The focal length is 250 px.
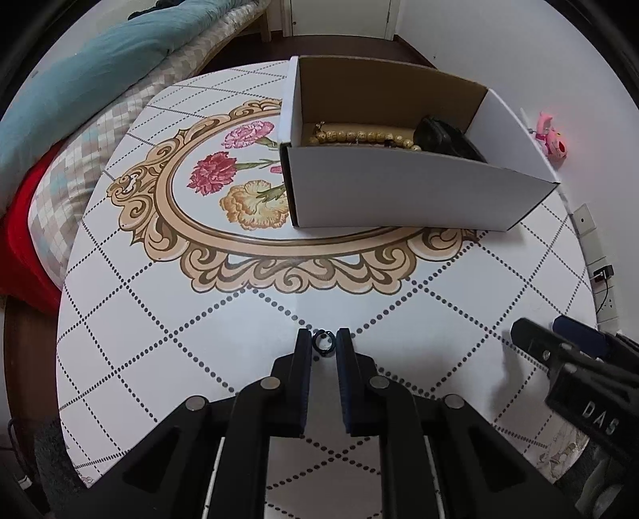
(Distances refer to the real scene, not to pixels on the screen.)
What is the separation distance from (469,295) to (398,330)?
0.06m

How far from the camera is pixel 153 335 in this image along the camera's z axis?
12.9 cm

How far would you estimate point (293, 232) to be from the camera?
0.15 m

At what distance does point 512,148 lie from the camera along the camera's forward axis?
13.2cm

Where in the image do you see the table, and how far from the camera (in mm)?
(240, 319), 136 mm

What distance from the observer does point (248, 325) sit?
135 millimetres

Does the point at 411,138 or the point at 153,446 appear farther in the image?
the point at 411,138

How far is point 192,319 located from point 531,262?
26.3 centimetres

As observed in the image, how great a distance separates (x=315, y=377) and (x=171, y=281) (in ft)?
0.37

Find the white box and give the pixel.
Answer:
[399,192]

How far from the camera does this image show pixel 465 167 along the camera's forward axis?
99 millimetres

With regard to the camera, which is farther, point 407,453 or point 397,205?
point 397,205

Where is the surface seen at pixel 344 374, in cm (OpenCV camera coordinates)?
(0.8, 3.8, 8.4)

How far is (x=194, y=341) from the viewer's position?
0.13 m

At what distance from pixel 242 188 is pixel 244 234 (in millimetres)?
41

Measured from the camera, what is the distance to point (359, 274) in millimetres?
147

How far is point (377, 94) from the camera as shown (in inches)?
6.38

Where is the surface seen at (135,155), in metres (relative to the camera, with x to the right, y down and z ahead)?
(-0.204, -0.127, 0.188)

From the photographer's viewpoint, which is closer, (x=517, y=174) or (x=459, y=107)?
(x=517, y=174)

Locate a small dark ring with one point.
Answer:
(322,341)
